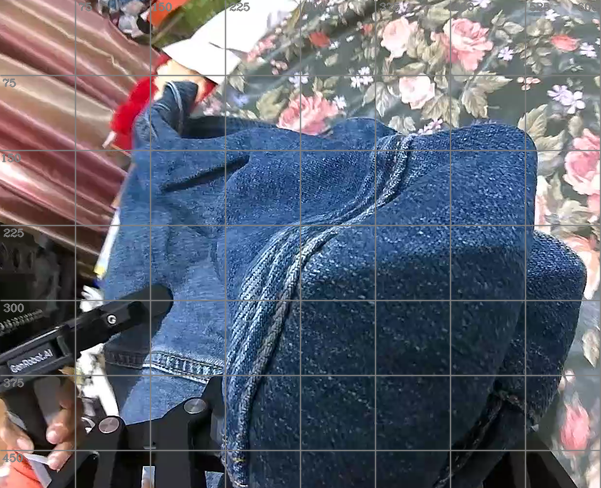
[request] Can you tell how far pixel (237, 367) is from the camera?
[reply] Approx. 6.0 cm.
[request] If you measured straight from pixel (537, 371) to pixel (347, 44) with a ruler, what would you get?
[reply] Approx. 34.0 cm.
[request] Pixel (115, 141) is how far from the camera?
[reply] Approx. 80.9 cm.
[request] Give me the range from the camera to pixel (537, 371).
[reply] Approx. 4.9 cm.
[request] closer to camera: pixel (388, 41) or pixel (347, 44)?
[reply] Pixel (388, 41).
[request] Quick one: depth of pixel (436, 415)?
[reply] Approx. 4.7 cm.
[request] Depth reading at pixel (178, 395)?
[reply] Approx. 11.8 cm.
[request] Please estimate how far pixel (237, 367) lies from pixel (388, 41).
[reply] Approx. 30.6 cm.
